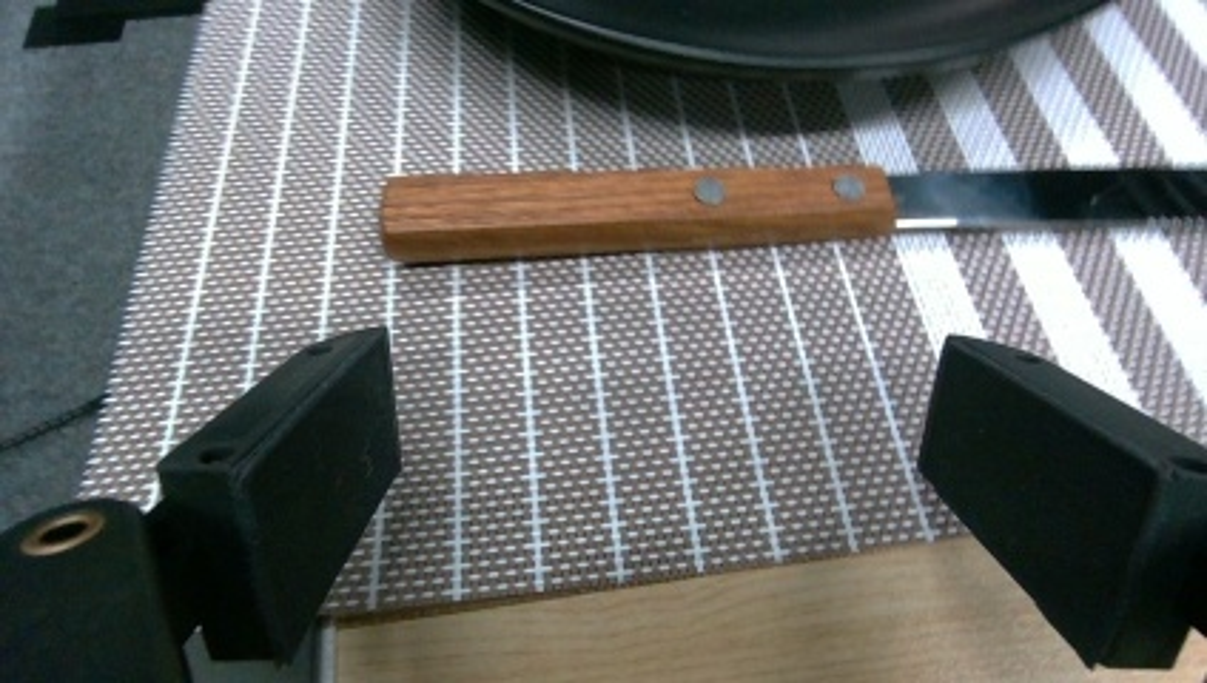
If I'm looking through this camera, how far away is the wooden handle at [522, 214]?
A: 12 centimetres
B: 7 centimetres
Answer: A
Confirm or deny: the wooden handle at [522, 214] is wider than 3.6 centimetres.
A: No
B: Yes
Answer: A
So how long's the wooden handle at [522, 214]?
A: 15 centimetres
B: 25 centimetres
C: 10 centimetres
Answer: C
